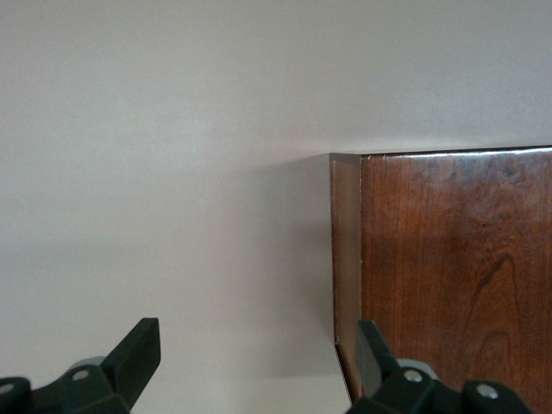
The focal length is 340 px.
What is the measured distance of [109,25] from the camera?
0.52 meters

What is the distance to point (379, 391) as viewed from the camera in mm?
97

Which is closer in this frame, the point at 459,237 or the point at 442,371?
the point at 459,237

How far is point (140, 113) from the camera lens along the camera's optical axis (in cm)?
54.1

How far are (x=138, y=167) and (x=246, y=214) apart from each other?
196 mm

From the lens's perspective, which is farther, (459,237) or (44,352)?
(44,352)

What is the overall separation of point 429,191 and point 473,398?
28.4cm

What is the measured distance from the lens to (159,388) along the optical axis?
62.7 cm

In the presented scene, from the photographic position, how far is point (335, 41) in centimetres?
52.2

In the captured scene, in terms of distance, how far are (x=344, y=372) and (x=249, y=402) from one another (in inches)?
8.89

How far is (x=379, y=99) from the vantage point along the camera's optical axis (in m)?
0.54

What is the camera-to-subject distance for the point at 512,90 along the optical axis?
20.98 inches

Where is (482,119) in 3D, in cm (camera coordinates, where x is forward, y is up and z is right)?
(54.1, 14.9, 33.3)

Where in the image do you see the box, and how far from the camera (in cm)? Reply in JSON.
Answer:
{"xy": [448, 267], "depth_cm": 36.1}

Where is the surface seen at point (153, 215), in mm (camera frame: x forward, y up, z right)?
(570, -8, -213)

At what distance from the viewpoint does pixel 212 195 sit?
56.4cm

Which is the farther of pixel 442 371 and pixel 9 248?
pixel 9 248

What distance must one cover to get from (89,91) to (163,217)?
0.23 metres
